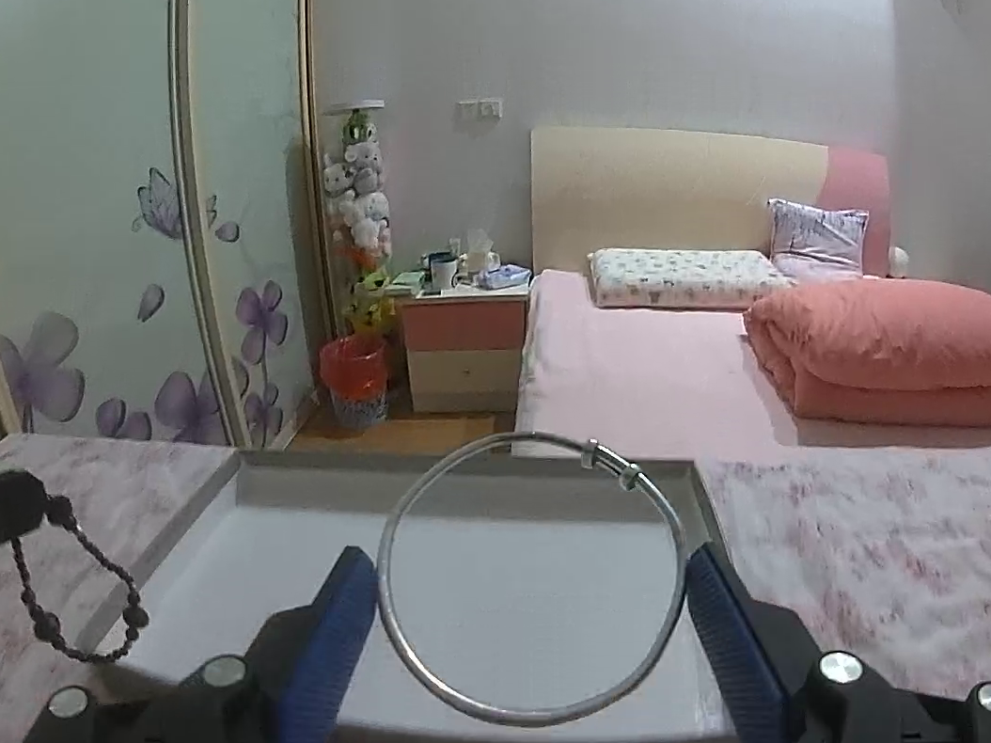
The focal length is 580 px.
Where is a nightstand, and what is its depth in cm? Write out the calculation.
Location: (465, 337)
Edges: (462, 287), (466, 410)
Span in the image = sqrt((466 - 462)^2 + (410 - 287)^2) = 123 px
Real span ≈ 45.3 cm
Distance from the camera = focal length * real span / span in the image = 580 * 45.3 / 123 = 213.6 cm
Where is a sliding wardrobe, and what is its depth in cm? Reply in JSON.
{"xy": [53, 243], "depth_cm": 84.3}
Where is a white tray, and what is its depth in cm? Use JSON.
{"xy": [533, 574], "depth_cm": 32.1}
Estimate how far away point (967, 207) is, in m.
1.956
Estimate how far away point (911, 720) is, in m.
0.062
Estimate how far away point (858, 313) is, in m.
1.073
